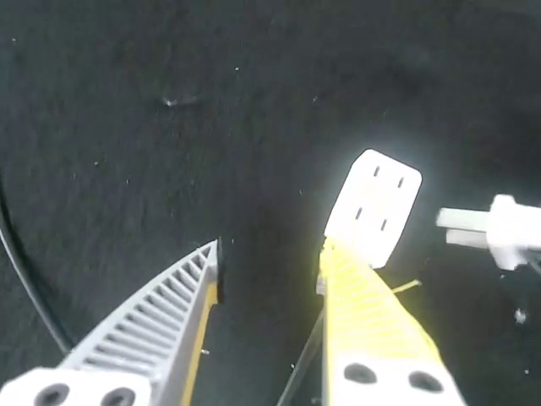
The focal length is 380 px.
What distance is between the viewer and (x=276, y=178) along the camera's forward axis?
19.1cm

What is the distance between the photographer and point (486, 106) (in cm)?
20.9

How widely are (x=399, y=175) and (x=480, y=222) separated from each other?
0.07m

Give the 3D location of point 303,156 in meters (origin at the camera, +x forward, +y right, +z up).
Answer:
(0.195, 0.022, 0.021)

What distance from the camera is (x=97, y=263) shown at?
173 millimetres

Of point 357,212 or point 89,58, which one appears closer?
point 357,212

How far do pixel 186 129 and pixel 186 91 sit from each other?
0.073 feet

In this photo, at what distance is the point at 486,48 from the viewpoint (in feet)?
0.73

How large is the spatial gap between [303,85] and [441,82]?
0.253 ft

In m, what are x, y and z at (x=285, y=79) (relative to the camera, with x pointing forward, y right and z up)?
(0.208, 0.013, 0.064)

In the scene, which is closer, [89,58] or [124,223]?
[124,223]

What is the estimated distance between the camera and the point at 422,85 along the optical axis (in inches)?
8.33

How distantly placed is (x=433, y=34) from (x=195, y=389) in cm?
22.4

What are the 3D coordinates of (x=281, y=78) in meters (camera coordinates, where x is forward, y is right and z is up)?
(0.208, 0.011, 0.065)

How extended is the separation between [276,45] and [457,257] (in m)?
0.14

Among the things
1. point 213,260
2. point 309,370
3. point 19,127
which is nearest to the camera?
point 213,260

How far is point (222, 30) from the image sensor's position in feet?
0.71

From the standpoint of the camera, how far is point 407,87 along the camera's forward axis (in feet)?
0.69

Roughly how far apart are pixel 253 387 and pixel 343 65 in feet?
0.55

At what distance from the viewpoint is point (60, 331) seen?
16.3cm

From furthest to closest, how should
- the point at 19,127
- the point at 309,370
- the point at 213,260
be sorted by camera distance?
the point at 19,127, the point at 309,370, the point at 213,260

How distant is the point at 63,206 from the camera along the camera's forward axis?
180 millimetres
